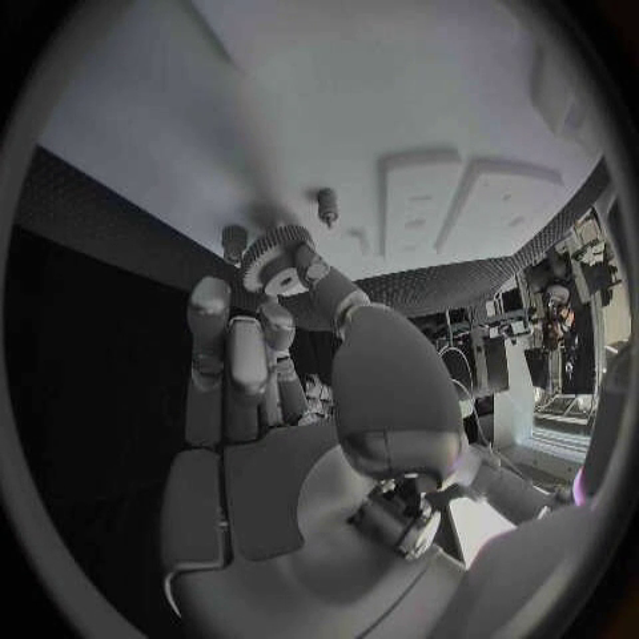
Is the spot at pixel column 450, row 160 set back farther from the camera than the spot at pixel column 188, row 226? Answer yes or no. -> No
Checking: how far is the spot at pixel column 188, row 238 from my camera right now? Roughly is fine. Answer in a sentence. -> It's roughly 5 inches from the lens.
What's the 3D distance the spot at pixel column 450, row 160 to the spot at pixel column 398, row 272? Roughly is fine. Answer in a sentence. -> I'd say 7 inches.
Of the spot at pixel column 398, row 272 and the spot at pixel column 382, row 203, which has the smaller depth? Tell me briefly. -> Going with the spot at pixel column 382, row 203.
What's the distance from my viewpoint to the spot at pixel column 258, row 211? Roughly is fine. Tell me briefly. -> Close to 5 inches.
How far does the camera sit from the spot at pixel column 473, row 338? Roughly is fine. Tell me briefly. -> 35 inches, roughly.
